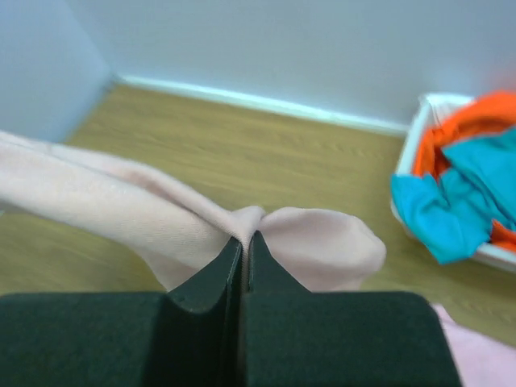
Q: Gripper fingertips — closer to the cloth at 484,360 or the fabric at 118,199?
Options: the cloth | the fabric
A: the fabric
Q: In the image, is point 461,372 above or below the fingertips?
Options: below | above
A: below
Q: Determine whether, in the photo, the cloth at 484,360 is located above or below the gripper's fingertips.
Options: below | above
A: below
